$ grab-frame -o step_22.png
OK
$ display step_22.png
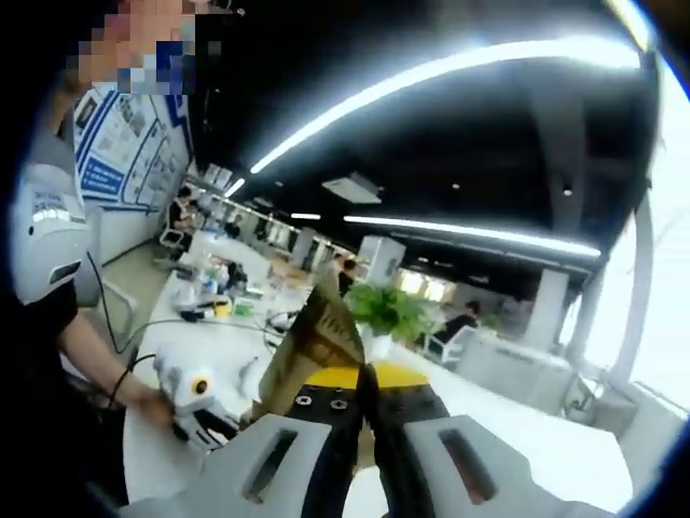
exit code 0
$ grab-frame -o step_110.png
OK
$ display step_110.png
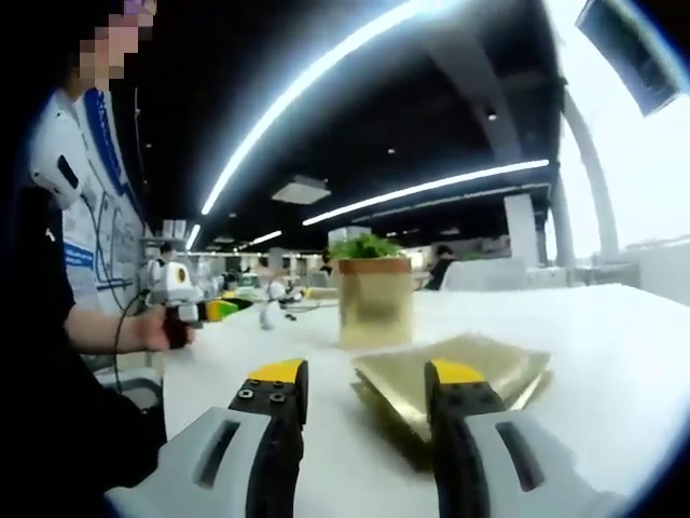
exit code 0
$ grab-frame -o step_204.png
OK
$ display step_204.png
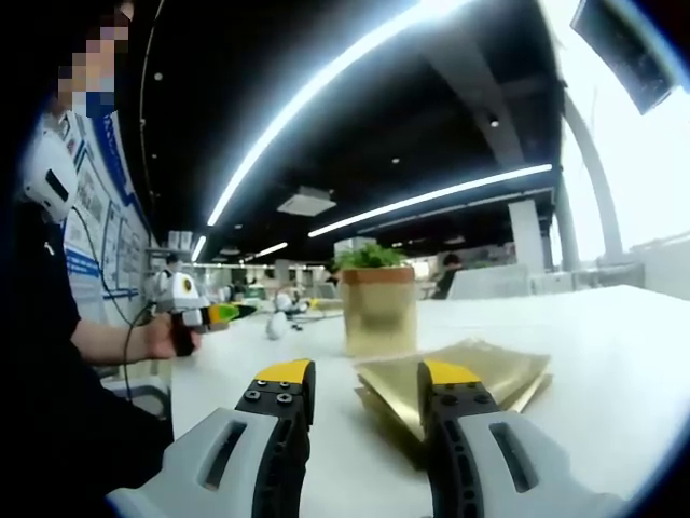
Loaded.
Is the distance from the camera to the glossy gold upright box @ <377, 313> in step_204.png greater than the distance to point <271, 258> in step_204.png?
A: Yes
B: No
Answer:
B
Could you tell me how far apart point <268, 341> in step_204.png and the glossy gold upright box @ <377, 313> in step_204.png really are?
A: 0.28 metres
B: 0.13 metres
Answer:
A
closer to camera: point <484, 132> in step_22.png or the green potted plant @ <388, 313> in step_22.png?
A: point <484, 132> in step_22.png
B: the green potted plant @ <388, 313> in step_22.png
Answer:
B
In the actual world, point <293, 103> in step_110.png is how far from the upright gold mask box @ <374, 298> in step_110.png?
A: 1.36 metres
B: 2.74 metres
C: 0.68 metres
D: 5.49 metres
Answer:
B
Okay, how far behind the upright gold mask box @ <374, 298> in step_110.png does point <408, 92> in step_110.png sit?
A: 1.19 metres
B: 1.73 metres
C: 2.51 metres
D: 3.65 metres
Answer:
B
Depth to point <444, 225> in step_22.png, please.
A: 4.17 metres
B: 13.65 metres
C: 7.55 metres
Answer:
A
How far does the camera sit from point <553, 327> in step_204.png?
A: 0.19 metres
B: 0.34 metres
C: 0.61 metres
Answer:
B
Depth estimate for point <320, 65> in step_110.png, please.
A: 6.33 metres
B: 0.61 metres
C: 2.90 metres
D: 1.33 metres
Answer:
D
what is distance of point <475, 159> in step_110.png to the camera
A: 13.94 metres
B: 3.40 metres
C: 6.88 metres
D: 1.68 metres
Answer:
B
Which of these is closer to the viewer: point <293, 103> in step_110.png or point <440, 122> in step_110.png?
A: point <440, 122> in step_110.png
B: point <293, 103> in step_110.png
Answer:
B
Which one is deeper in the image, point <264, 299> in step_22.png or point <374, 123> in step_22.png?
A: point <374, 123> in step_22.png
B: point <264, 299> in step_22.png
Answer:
A
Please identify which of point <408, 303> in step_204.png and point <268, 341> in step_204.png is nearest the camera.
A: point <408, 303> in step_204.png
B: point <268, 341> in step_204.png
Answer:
A
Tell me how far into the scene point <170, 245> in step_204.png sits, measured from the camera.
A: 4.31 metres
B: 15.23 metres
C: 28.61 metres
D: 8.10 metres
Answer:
A
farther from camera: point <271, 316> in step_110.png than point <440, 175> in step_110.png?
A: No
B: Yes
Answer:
A
